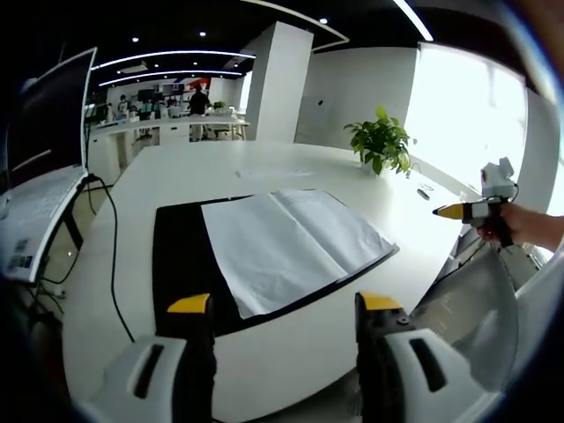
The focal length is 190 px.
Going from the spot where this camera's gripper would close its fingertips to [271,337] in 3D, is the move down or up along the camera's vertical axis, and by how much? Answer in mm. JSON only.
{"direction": "down", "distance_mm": 95}

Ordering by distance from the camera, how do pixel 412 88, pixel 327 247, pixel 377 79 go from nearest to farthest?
pixel 327 247 < pixel 412 88 < pixel 377 79

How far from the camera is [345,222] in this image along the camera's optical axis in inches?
16.75

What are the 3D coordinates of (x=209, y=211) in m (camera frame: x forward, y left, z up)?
(0.390, 0.167, 0.001)

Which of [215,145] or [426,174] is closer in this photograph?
[215,145]

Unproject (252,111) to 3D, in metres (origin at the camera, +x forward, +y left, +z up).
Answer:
(2.725, 0.525, 1.658)

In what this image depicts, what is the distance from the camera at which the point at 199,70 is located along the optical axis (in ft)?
14.77

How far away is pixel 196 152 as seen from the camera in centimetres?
76.6

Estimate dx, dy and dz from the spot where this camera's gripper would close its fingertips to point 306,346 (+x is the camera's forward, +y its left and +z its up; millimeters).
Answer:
(67, -23, -107)

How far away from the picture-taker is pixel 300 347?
181 mm

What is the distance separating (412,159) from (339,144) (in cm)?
138.7

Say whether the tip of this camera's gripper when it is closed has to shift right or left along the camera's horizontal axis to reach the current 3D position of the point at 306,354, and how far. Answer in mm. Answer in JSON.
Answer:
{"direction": "right", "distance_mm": 23}

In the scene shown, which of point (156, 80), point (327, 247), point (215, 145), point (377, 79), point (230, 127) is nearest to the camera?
point (327, 247)

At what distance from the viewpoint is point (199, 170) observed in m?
0.59

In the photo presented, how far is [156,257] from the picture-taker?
0.822 feet

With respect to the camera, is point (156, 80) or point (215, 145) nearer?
point (215, 145)

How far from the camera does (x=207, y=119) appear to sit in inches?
91.88

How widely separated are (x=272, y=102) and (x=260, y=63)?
0.79m

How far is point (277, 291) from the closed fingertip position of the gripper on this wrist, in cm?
14.3

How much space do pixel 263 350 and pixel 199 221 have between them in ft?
0.91

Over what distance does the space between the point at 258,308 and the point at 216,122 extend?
2512 millimetres

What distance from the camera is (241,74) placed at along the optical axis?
5225mm

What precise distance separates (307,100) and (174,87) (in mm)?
3402

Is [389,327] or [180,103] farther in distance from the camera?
[180,103]

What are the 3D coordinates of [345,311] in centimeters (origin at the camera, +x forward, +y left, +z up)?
(23.4, -8.9, -14.6)

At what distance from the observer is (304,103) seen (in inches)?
132.42

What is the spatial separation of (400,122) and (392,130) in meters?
1.83
